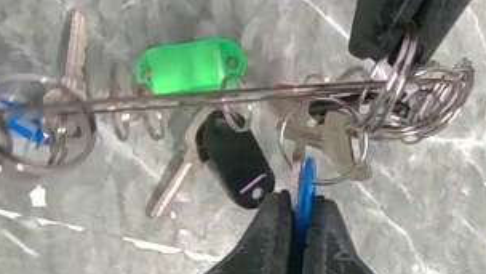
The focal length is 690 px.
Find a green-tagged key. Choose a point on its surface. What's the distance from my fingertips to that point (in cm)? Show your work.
Where the fingertips would meet: pixel (307, 212), depth ≈ 14.9 cm
Green-tagged key: pixel (199, 66), depth ≈ 28.7 cm
Ahead = object depth - fingertip depth = 28.7 - 14.9 = 13.8 cm
Right of the fingertips ≈ -5.0 cm
Down from the fingertips ≈ -4.4 cm
Straight-line distance = sqrt(ahead^2 + right^2 + down^2) = sqrt(13.8^2 + (-5.0)^2 + (-4.4)^2) = 15.3 cm
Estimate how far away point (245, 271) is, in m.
0.099
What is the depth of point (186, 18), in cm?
29.8
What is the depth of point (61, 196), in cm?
27.5
